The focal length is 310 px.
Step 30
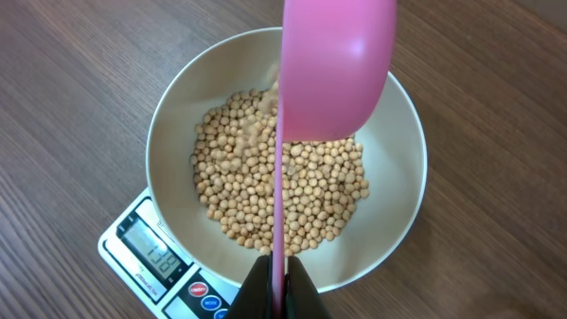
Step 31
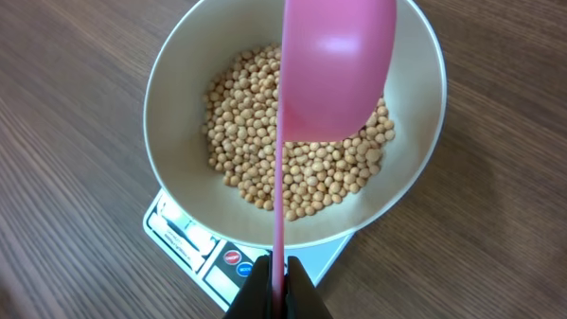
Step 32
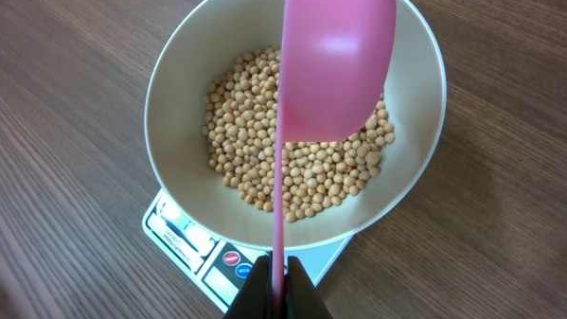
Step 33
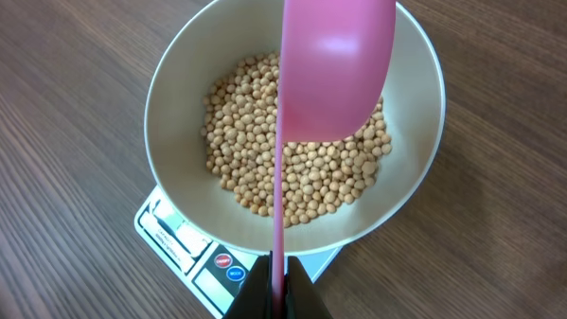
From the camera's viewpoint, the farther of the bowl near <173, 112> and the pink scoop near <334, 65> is the bowl.
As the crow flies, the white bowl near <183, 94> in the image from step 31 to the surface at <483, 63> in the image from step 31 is 23.2cm.
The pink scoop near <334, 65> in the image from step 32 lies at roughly 10.1cm from the camera.
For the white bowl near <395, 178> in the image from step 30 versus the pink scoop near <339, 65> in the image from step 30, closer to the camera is the pink scoop.
